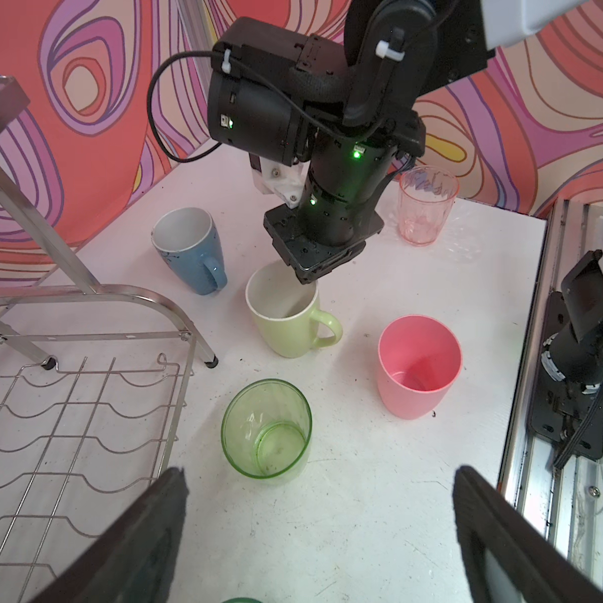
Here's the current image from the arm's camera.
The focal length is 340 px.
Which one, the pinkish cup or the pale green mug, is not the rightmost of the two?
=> the pale green mug
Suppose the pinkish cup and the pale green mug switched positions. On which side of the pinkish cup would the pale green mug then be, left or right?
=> right
